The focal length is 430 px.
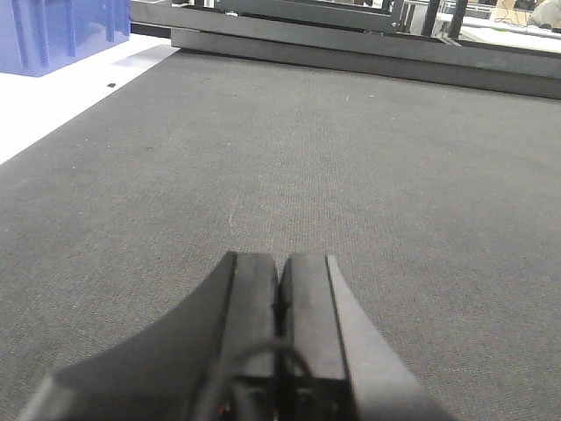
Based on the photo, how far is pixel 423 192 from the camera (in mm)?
475

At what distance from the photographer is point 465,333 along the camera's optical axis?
0.287 meters

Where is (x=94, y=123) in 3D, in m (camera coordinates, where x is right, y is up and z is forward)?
(-0.227, 0.088, 0.560)

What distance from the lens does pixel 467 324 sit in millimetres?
294

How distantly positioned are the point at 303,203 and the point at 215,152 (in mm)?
146

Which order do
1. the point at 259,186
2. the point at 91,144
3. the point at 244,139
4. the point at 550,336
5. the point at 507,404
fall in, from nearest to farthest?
the point at 507,404 < the point at 550,336 < the point at 259,186 < the point at 91,144 < the point at 244,139

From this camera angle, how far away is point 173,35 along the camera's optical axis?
102.5cm

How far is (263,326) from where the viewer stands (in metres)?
0.086

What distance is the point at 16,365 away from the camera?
0.229 metres

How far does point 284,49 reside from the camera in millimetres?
1021

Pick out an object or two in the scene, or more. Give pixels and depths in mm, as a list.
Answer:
- blue bin (53,32): 763 mm

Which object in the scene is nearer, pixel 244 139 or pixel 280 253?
pixel 280 253

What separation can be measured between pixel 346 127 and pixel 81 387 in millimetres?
608

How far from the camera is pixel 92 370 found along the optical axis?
2.57 inches

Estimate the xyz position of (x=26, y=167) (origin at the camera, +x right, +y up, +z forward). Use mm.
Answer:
(-244, 23, 436)

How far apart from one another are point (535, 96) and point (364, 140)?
0.619 m

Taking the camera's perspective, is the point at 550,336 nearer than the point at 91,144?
Yes

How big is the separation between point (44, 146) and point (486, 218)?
0.475 m
